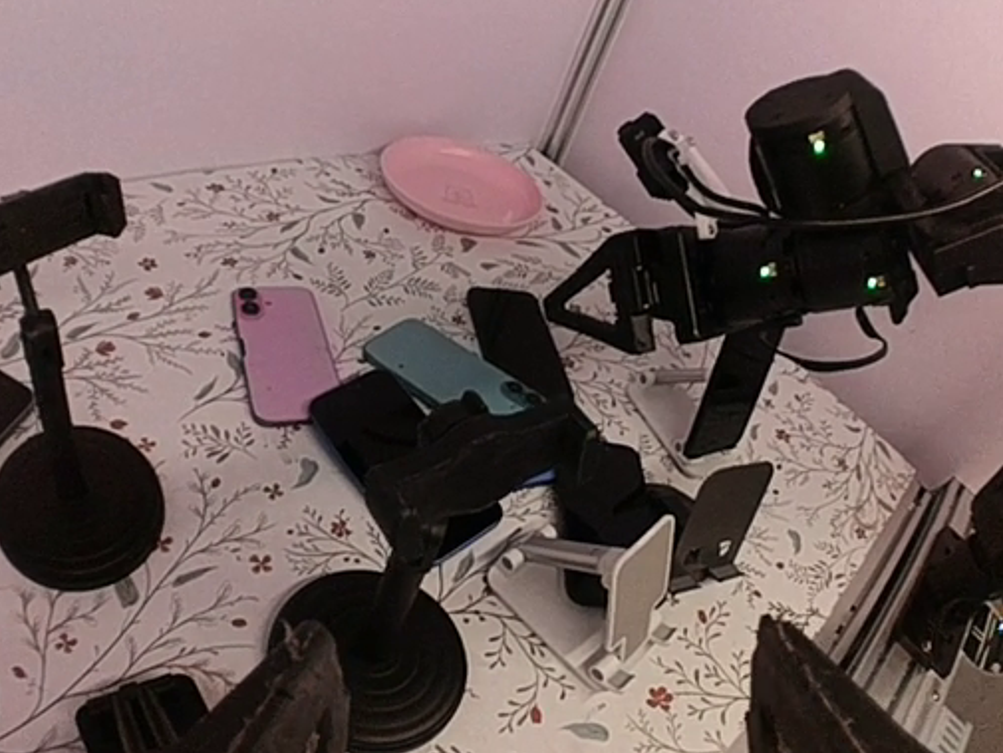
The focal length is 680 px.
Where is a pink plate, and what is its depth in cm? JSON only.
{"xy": [451, 181], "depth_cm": 79.9}
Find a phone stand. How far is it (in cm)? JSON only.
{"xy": [76, 503], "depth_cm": 31.8}
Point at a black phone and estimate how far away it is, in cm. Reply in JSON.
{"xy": [366, 420], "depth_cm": 45.5}
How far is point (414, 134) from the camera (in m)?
0.830
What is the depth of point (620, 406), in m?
0.595
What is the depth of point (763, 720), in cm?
8.5
